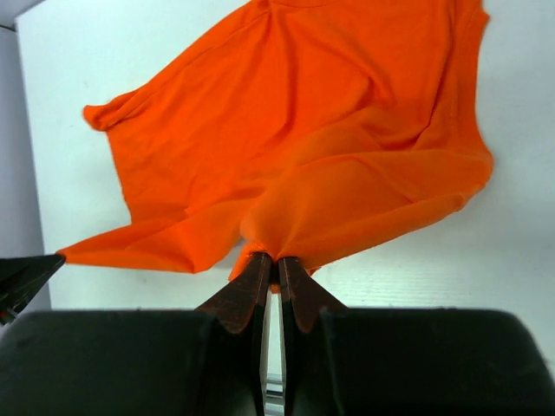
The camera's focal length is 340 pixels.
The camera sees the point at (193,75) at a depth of fifty-one centimetres.
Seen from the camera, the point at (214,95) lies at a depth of fifty centimetres.
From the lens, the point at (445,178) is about thirty-two centimetres away.
